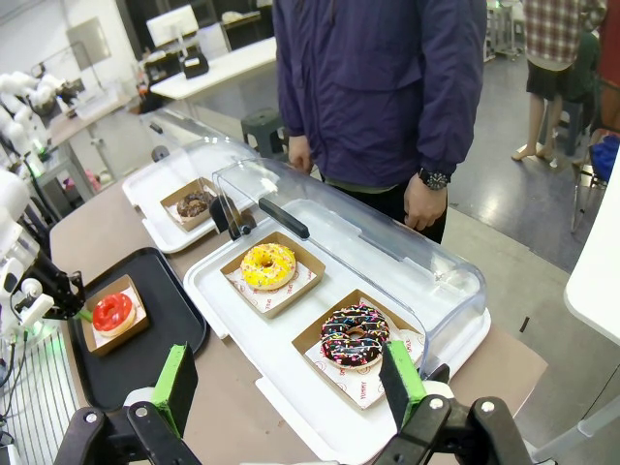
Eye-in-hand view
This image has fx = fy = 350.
Q1. Which has the larger depth value, the spot at x=561, y=26 or the spot at x=348, y=310?
(A) the spot at x=561, y=26 (B) the spot at x=348, y=310
A1. A

Q2. What's the distance to the spot at x=560, y=449 from the camera position?
(A) 1.20 metres (B) 0.68 metres (C) 0.38 metres (D) 2.15 metres
A2. B

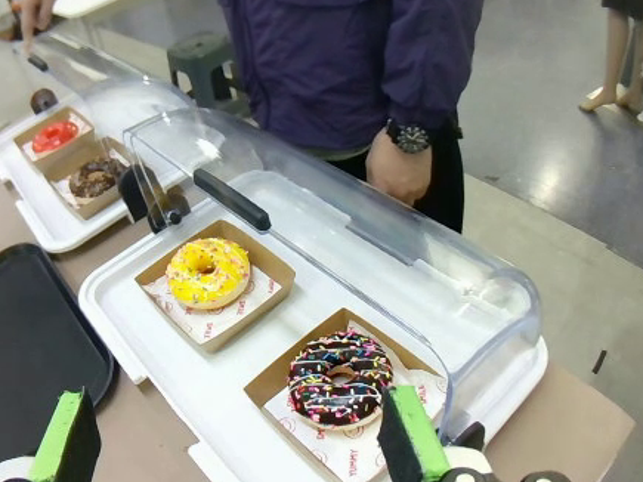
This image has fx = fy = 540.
Q3. Which has the larger depth value, the spot at x=232, y=448 or the spot at x=488, y=173?
(A) the spot at x=232, y=448 (B) the spot at x=488, y=173
A3. B

Q4. What's the distance to the spot at x=544, y=49 from the camera position?
(A) 12.09 metres (B) 2.71 metres (C) 5.72 metres (D) 25.54 metres
A4. B

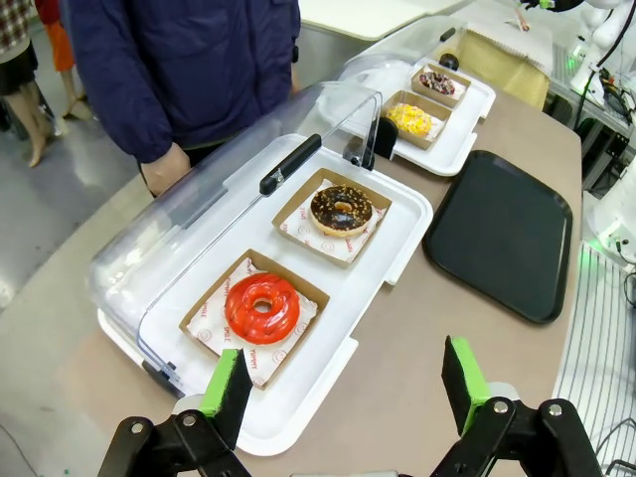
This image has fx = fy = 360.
Q5. Which has the larger depth value, the spot at x=211, y=26 or the spot at x=285, y=12?
(A) the spot at x=211, y=26 (B) the spot at x=285, y=12
A5. B

Q6. What's the distance to the spot at x=528, y=248 from the camera position?
(A) 0.57 metres (B) 0.88 metres
A6. A

